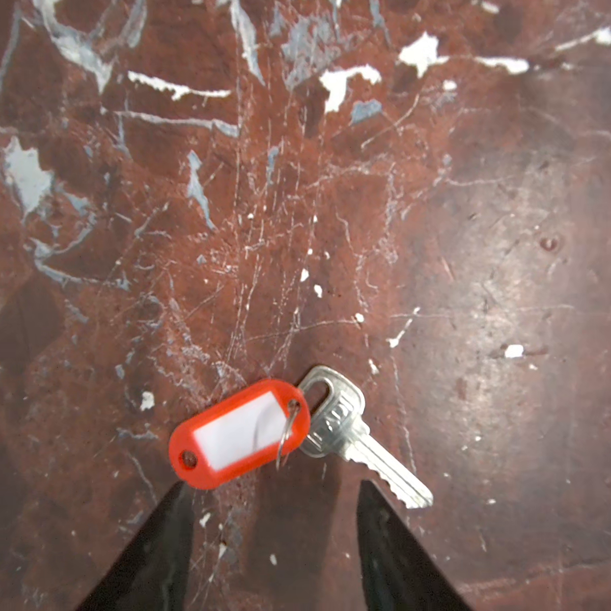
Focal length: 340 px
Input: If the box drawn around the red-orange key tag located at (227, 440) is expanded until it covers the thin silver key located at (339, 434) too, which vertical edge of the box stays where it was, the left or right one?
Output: left
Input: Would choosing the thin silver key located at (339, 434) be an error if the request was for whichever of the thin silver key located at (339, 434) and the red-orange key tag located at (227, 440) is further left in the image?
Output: yes
